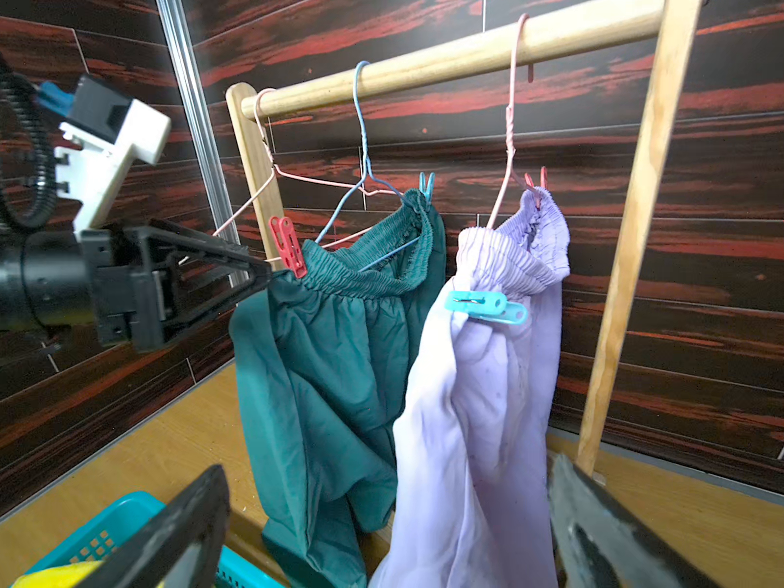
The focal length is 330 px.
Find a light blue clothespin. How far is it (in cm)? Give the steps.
Location: (484, 305)
Opposite edges: (446, 299), (528, 312)
Size in the image = √((528 - 446)² + (312 - 299)²) = 83 px
Real size ≈ 5.2 cm
Distance from the camera = focal length × real size / size in the image = 330 × 5.2 / 83 = 20.7 cm
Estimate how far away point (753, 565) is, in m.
0.412
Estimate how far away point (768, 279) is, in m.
0.407
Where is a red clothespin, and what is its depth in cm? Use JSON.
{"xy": [282, 225], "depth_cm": 29.2}
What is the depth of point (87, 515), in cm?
55.4
